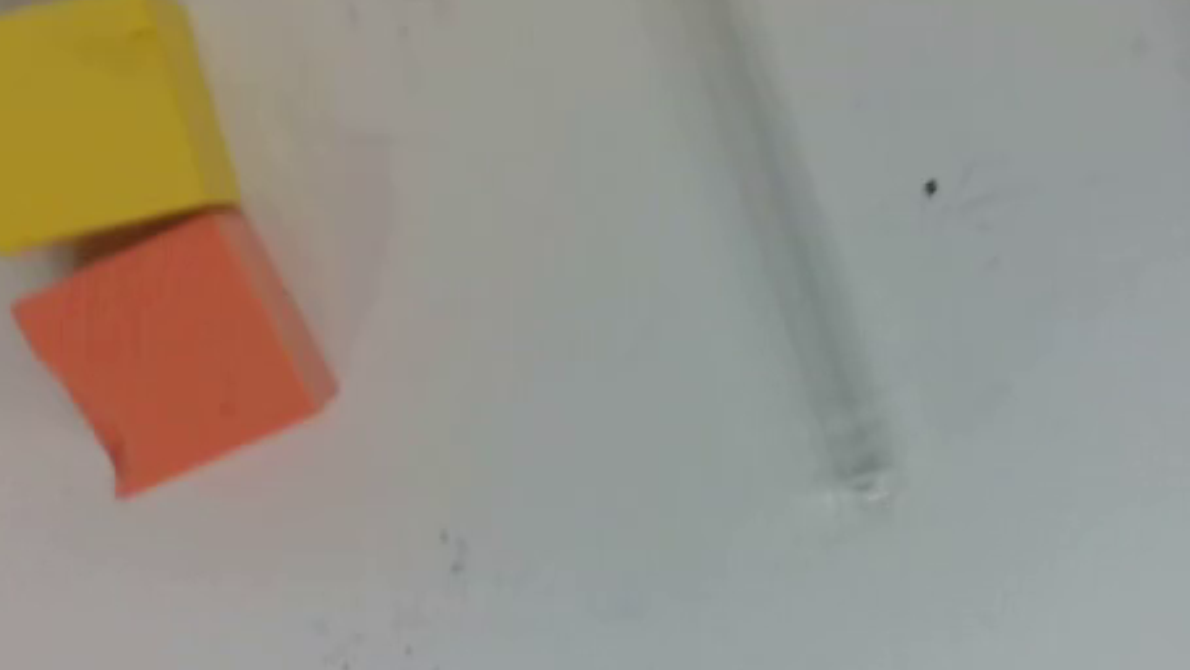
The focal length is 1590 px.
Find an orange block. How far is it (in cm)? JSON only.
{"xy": [176, 344], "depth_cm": 27.5}
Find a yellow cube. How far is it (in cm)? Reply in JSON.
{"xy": [77, 108], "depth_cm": 27.5}
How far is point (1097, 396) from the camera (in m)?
0.32
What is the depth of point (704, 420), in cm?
31.6
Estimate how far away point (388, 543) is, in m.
0.31
